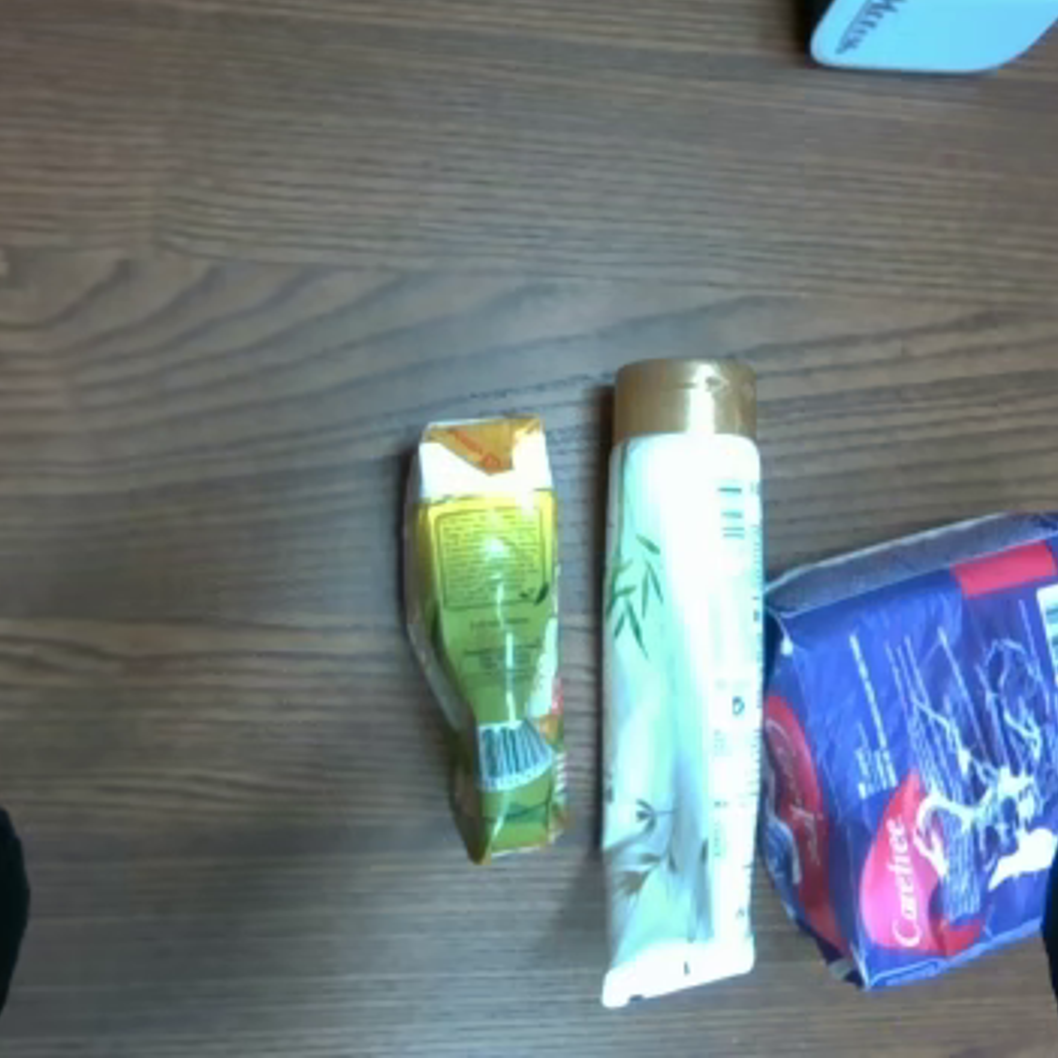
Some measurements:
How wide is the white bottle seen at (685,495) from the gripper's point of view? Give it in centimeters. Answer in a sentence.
The white bottle seen at (685,495) measures 5.2 cm across.

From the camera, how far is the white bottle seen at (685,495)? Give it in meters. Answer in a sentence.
Seen from the camera, the white bottle seen at (685,495) lies at a depth of 0.307 m.

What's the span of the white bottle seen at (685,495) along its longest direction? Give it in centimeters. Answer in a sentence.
The overall length of the white bottle seen at (685,495) works out to 19.5 cm.

